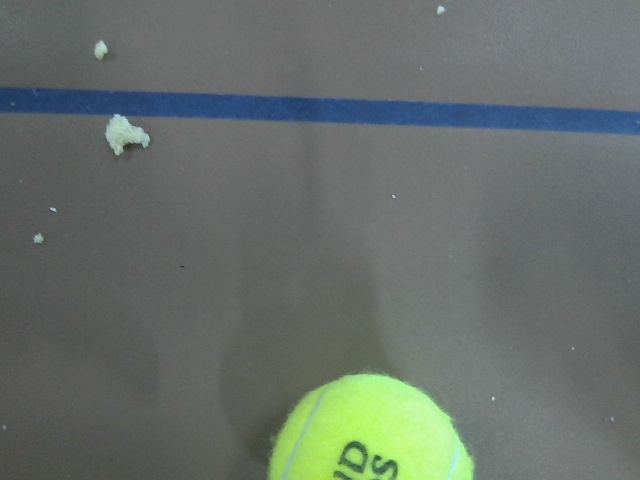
The surface at (x=70, y=427) lies at a distance from the surface at (x=185, y=211) of about 97mm.
The distance of the surface at (x=210, y=344) from the surface at (x=501, y=376) is about 119mm.
The picture puts the surface at (x=501, y=376) at a depth of 191mm.
